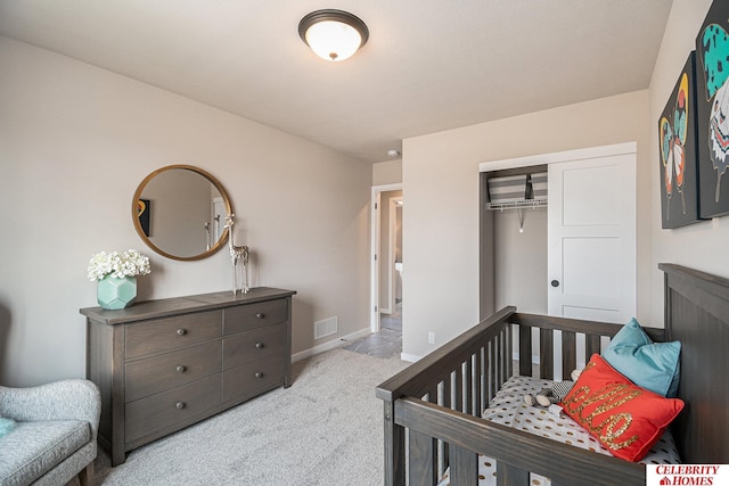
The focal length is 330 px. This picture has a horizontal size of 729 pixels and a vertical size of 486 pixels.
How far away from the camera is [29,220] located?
1.95m

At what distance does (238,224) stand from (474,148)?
2.36 metres

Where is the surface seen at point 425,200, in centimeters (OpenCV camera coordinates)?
(65, -45, 352)

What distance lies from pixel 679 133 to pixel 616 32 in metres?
0.83

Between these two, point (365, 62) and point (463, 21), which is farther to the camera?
point (365, 62)

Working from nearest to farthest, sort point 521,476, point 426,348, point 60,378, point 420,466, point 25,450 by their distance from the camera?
point 521,476 → point 420,466 → point 25,450 → point 60,378 → point 426,348

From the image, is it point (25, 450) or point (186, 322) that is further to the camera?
point (186, 322)

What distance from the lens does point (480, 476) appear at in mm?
1159

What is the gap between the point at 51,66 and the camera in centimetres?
203

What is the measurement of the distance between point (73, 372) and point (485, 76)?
3349mm

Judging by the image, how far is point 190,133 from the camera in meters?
2.70

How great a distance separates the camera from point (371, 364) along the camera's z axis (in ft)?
11.3

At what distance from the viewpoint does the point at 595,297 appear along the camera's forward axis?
8.86 feet

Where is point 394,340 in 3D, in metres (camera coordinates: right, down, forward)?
(0.39, 1.27, 4.31)

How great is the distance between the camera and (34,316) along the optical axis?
1971mm

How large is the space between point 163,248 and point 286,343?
4.06ft

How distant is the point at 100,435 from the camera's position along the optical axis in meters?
2.01

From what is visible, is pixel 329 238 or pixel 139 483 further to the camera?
pixel 329 238

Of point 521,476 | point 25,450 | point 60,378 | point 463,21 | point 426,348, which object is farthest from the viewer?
point 426,348

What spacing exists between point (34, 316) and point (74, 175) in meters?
0.89

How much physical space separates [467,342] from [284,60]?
77.0 inches

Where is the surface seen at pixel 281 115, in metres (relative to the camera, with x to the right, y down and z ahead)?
(-0.75, -1.16, 3.01)

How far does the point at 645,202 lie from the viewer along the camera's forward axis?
2.47 meters
